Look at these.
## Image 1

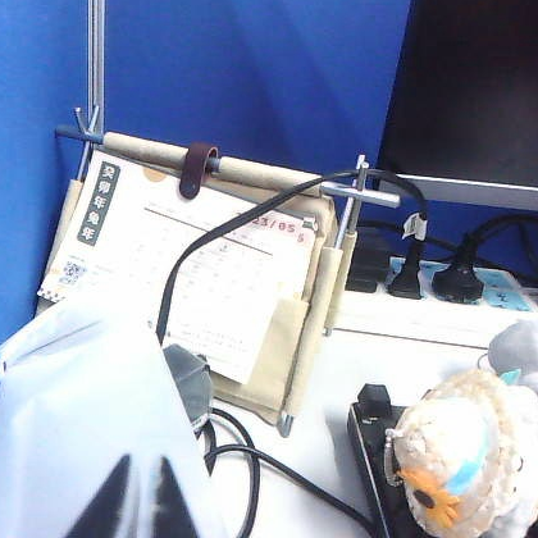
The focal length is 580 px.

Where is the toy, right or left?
right

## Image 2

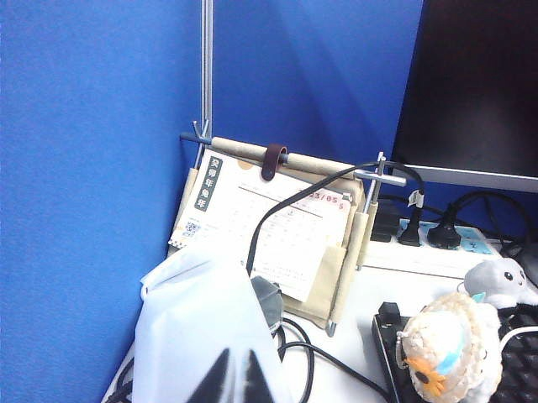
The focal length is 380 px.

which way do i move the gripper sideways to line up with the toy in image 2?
right

